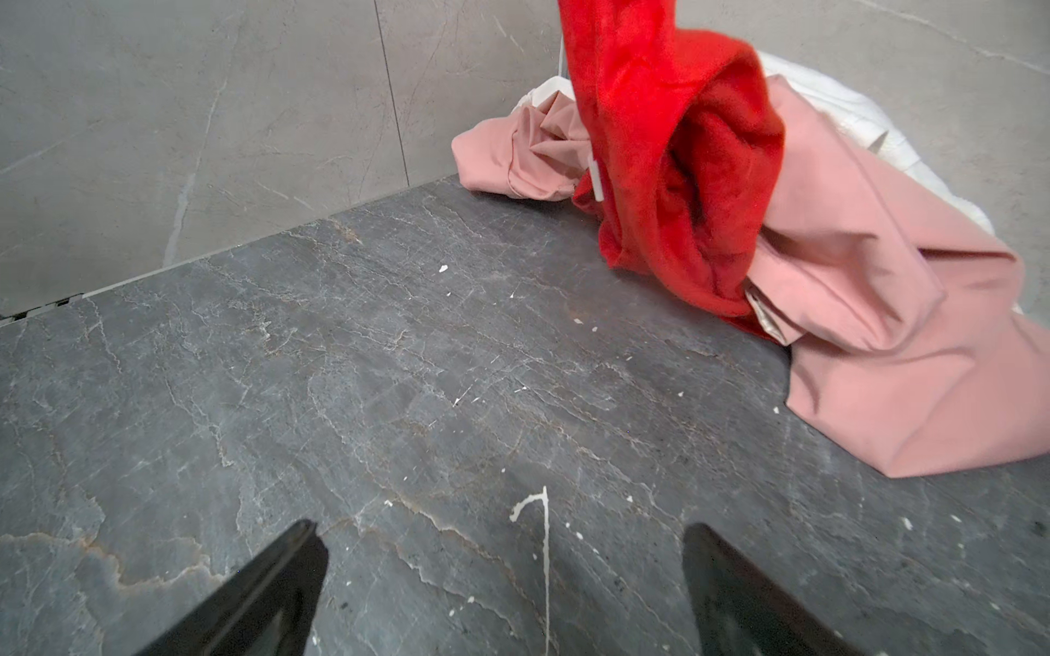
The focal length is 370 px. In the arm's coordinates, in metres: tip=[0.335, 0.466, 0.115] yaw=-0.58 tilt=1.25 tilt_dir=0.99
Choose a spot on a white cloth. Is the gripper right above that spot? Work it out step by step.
White cloth: at (873, 121)
Where the gripper would land: (497, 618)
Error right in the picture ≈ 0.216 m
Error up in the picture ≈ 0.193 m
Picture right, in the arm's axes = (cos(yaw), sin(yaw)) = (cos(-0.58), sin(-0.58)) = (0.836, -0.548)
Picture up, in the arm's axes = (-sin(yaw), cos(yaw)) = (0.548, 0.836)
Move = error right × picture right + error up × picture up = 0.216 × (0.836, -0.548) + 0.193 × (0.548, 0.836) = (0.286, 0.043) m
Target = tip + move = (0.335, 0.466) + (0.286, 0.043) = (0.621, 0.509) m
Distance to move = √(0.286² + 0.043²) = 0.289 m
Lined up (within 0.02 m)? 0.289 ≥ 0.02, so no
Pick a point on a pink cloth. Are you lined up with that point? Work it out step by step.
Pink cloth: at (523, 156)
Where the gripper would land: (497, 618)
Error right in the picture ≈ 0.026 m
Error up in the picture ≈ 0.338 m
Picture right, in the arm's axes = (cos(yaw), sin(yaw)) = (cos(-0.58), sin(-0.58)) = (0.836, -0.548)
Picture up, in the arm's axes = (-sin(yaw), cos(yaw)) = (0.548, 0.836)
Move = error right × picture right + error up × picture up = 0.026 × (0.836, -0.548) + 0.338 × (0.548, 0.836) = (0.207, 0.268) m
Target = tip + move = (0.335, 0.466) + (0.207, 0.268) = (0.542, 0.734) m
Distance to move = √(0.207² + 0.268²) = 0.339 m
Lined up (within 0.02 m)? 0.339 ≥ 0.02, so no
